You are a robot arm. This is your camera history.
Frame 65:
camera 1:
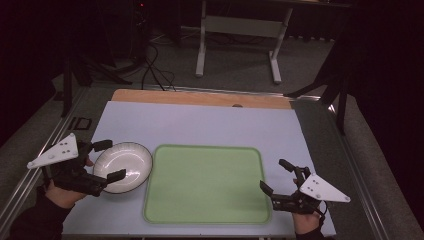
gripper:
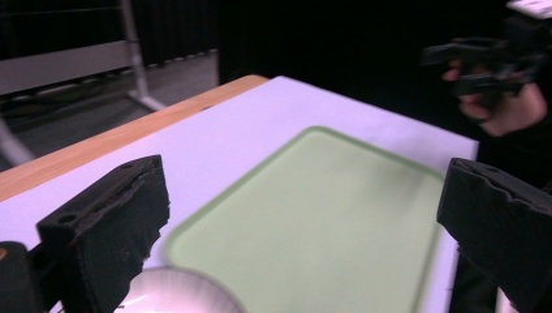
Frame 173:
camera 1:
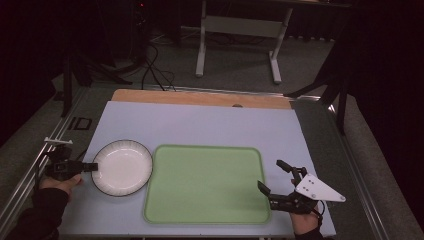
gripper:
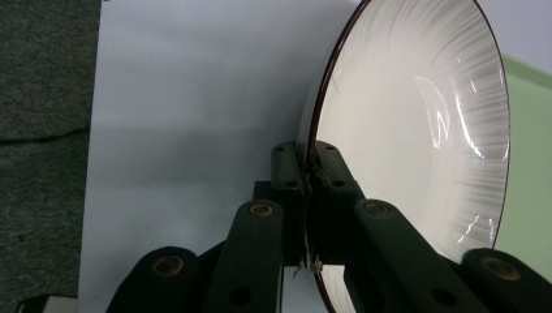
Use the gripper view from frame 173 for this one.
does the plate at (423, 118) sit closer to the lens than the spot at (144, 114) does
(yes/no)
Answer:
No.
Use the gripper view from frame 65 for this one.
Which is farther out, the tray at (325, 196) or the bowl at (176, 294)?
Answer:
The tray is farther.
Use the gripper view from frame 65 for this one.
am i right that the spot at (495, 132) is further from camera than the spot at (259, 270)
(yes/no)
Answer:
Yes.
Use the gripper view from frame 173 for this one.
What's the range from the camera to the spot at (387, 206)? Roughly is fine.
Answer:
Depth: 7 cm.
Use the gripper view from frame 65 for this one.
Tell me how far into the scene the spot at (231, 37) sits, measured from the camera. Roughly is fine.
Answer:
The depth is 136 cm.
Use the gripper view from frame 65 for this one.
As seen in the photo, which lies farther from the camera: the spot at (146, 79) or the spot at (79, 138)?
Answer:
The spot at (146, 79) is further away.
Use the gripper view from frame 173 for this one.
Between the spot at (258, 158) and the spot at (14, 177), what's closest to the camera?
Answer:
The spot at (258, 158) is the nearer one.
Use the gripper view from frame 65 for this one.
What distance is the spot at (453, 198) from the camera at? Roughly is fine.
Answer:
It's about 8 cm away.
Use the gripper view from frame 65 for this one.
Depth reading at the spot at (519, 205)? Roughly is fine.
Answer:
Roughly 6 cm from the viewpoint.
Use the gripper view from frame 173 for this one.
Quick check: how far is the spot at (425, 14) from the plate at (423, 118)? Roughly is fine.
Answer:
It comes to 7 cm.
